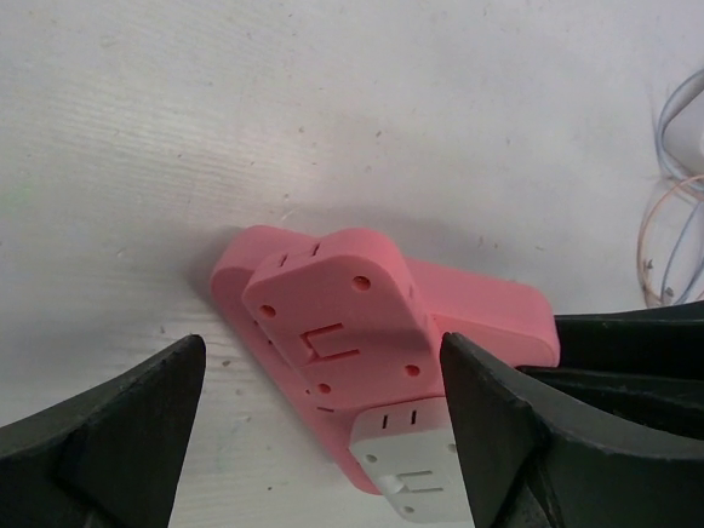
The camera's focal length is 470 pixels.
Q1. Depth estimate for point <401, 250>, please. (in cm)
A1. That's 25.9 cm.

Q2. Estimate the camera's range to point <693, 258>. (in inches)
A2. Looks like 18.7 in.

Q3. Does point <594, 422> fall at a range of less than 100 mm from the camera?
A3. yes

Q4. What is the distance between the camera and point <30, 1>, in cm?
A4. Somewhere near 15.4 cm.

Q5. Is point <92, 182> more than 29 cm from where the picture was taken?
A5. no

